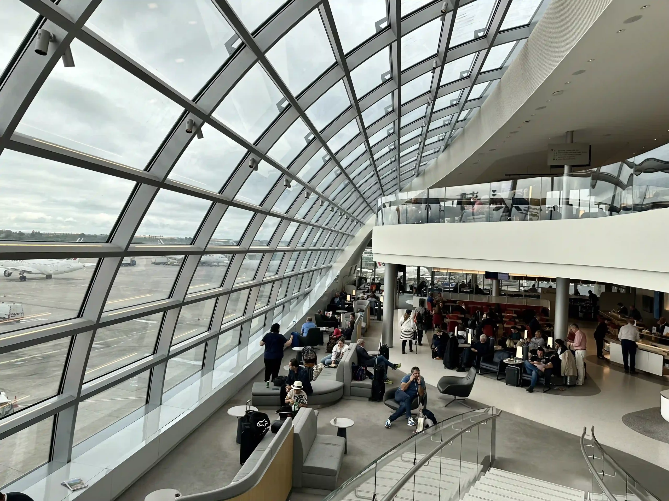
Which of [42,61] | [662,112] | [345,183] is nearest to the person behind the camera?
[42,61]

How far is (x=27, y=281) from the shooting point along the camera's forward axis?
6395 millimetres

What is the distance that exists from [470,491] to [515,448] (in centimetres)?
223

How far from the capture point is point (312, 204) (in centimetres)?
1773

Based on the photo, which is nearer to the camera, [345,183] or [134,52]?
[134,52]

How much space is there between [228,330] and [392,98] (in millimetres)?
8310

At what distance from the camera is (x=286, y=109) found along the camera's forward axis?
912 centimetres

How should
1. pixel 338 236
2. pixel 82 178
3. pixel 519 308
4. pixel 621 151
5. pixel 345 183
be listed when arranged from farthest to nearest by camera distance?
pixel 338 236 → pixel 519 308 → pixel 345 183 → pixel 621 151 → pixel 82 178

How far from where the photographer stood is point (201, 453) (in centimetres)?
855

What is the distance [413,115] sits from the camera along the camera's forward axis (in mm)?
14297

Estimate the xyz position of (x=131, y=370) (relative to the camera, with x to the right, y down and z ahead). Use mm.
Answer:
(-3930, 2331, 8938)

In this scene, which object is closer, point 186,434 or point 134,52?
point 134,52

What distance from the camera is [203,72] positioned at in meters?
6.57

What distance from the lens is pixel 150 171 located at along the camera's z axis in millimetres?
7480

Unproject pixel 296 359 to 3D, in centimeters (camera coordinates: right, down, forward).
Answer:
(-90, 259, 1092)

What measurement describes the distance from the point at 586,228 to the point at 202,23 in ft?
30.7

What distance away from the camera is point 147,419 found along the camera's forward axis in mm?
9453

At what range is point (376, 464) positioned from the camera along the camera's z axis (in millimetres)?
5164

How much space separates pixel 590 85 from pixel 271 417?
985 cm

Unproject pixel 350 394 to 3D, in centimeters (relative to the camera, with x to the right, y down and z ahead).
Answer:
(42, 374, 1199)

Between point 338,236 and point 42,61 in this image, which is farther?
point 338,236

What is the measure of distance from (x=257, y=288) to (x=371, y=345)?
5.84m

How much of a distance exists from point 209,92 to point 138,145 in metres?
1.33
